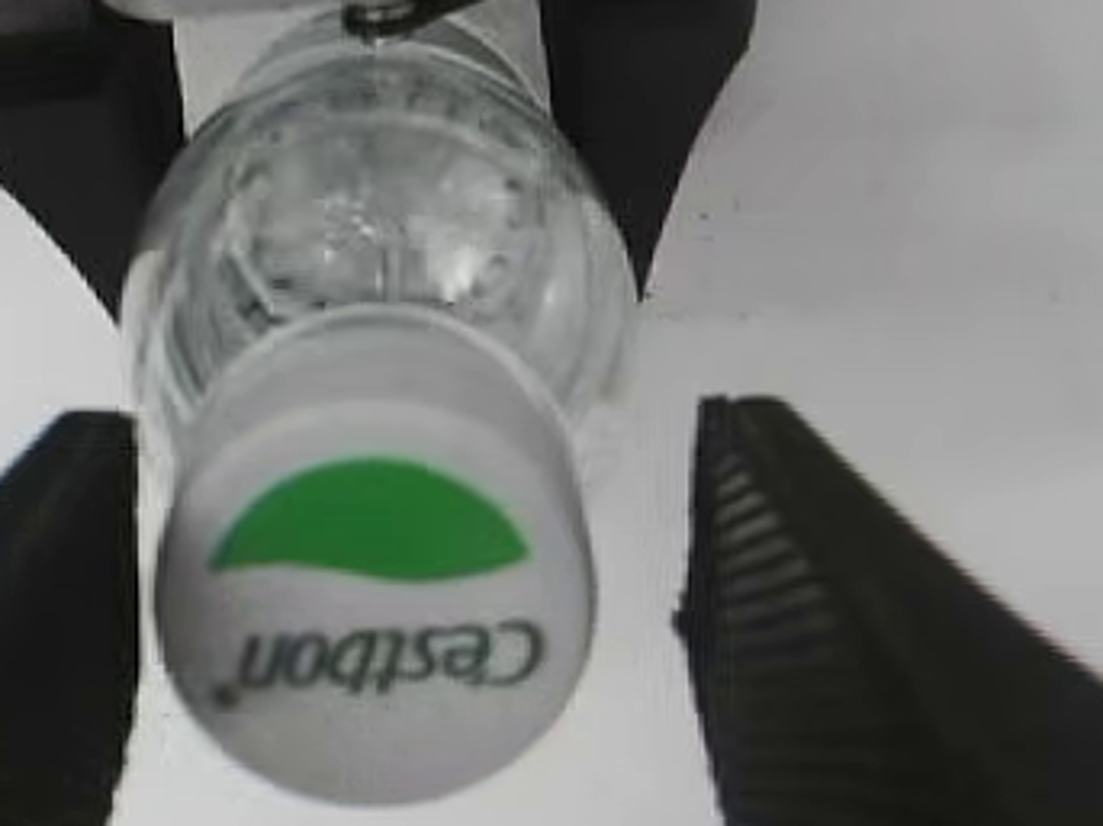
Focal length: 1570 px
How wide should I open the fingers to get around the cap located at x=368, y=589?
0.030 meters
